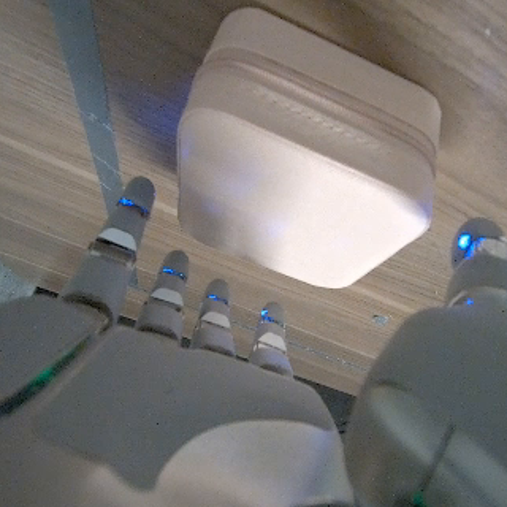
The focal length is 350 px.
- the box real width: 3.5 inches.
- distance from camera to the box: 4.6 inches.
